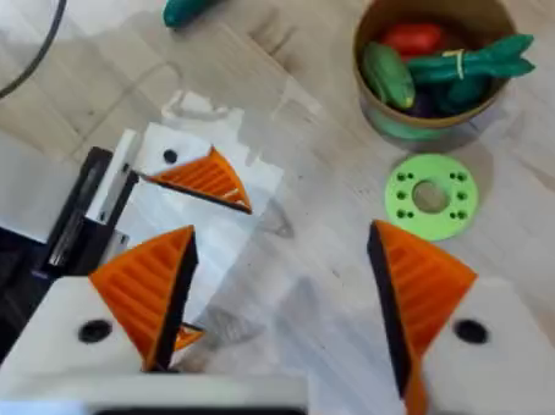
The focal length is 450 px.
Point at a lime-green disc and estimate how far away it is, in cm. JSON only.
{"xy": [433, 169], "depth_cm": 44.9}
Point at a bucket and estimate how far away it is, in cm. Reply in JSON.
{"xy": [474, 20], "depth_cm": 41.6}
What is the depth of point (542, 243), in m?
0.44
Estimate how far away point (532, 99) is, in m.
0.46
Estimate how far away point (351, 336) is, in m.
0.46
